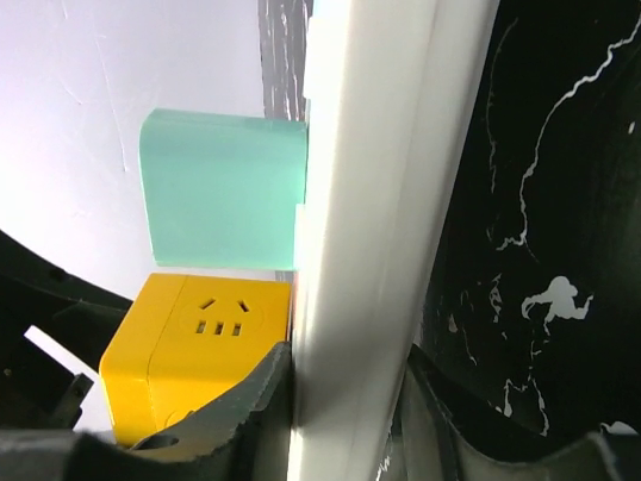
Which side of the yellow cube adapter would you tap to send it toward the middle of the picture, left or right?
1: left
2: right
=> 1
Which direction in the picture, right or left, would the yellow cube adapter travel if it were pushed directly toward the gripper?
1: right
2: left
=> 1
